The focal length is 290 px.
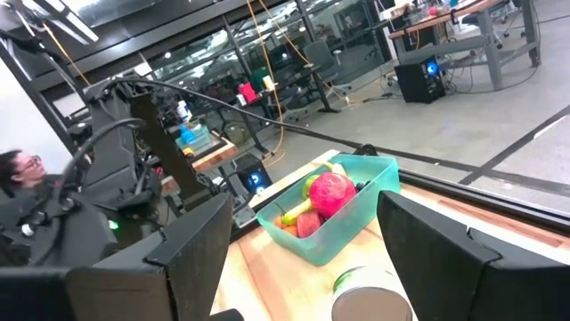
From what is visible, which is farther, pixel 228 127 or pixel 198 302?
pixel 228 127

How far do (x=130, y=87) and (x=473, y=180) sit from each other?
6.562ft

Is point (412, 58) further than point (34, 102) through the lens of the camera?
Yes

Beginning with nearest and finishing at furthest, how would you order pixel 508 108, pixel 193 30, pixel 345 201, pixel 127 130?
pixel 127 130, pixel 345 201, pixel 508 108, pixel 193 30

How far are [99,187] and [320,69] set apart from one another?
472.2 cm

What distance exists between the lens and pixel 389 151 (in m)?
2.686

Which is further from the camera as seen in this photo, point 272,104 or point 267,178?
point 272,104

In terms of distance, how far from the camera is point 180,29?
4.463 metres

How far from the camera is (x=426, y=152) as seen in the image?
93.76 inches

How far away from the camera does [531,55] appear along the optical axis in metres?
2.962

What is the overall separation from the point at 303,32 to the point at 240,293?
4.815m

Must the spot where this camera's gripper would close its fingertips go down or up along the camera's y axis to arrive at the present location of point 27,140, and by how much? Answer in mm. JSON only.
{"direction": "up", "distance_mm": 121}

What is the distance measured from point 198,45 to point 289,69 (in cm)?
151.2

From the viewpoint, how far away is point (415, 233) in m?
0.081

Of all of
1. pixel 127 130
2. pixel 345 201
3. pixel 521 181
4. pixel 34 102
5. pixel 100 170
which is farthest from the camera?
pixel 521 181

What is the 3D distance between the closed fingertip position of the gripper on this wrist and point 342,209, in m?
0.379

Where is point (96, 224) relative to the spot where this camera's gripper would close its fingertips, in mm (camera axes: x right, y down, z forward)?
(-170, 38, 136)

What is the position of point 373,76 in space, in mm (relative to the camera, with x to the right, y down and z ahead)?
(1591, -1449, 5114)

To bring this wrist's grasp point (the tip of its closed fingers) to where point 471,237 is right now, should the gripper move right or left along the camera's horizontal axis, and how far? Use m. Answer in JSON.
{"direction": "right", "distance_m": 0.034}

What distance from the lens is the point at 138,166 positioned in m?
0.351

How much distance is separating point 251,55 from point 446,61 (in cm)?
282.0

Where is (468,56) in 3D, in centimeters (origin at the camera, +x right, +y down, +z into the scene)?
(202.9, -111.6, 315.6)

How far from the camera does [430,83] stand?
324.1 cm

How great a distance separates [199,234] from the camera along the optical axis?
0.074 metres

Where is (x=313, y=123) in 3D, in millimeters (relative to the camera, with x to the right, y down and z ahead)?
(489, -561, 4694)

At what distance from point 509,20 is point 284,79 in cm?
297.4

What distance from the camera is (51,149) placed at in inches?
66.42
